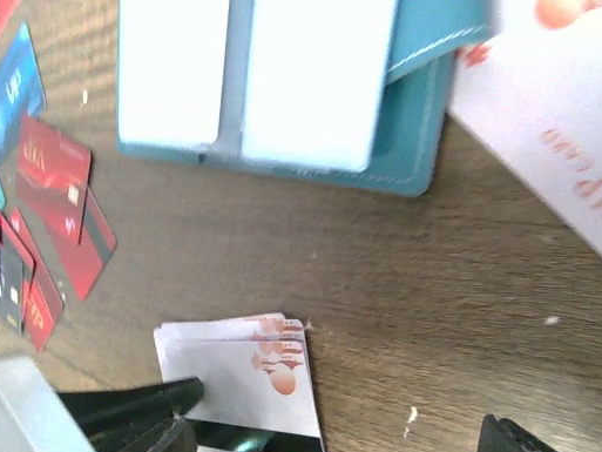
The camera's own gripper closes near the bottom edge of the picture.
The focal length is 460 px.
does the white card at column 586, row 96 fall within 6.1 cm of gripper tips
No.
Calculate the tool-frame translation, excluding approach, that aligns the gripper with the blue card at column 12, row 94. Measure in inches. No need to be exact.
Go 8 in left and 2 in up.
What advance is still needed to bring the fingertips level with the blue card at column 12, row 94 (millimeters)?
Estimated 238 mm.
